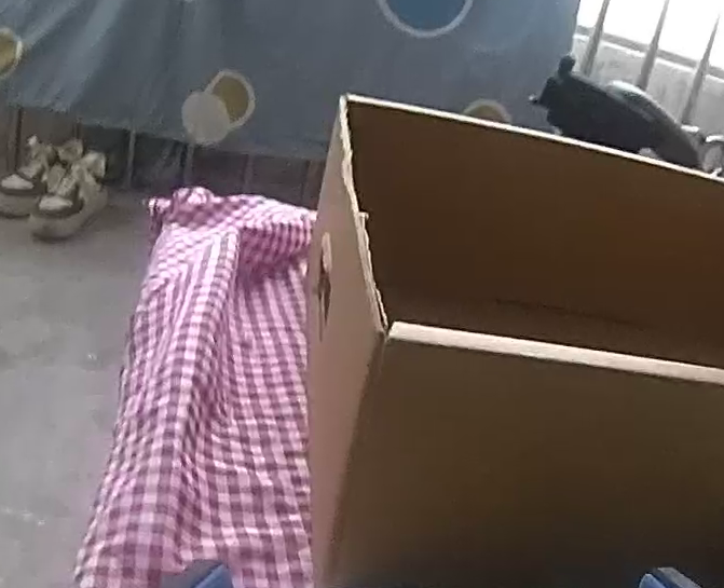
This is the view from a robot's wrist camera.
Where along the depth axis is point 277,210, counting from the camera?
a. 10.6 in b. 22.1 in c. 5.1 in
b. 22.1 in
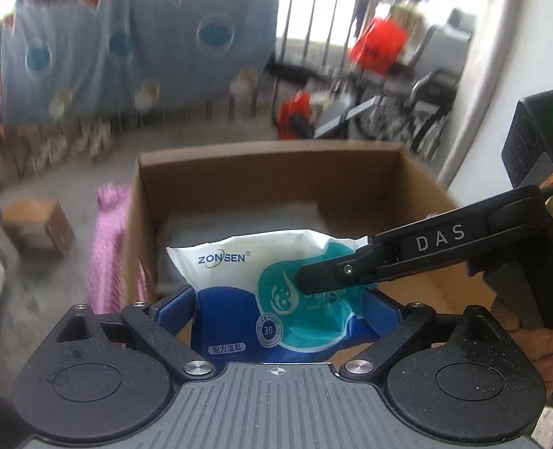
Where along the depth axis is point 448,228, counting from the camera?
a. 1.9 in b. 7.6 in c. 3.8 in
c. 3.8 in
